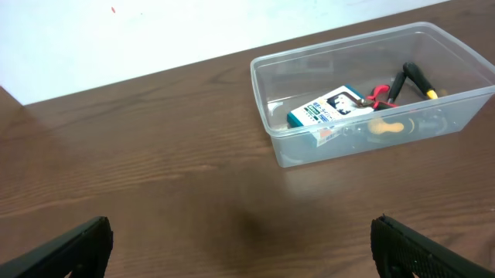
Q1. Tell me how far the end effector's fingertips are from the container at (296,74). Use m. Tell me briefly.
A1. The container at (296,74) lies roughly 0.413 metres from the fingertips.

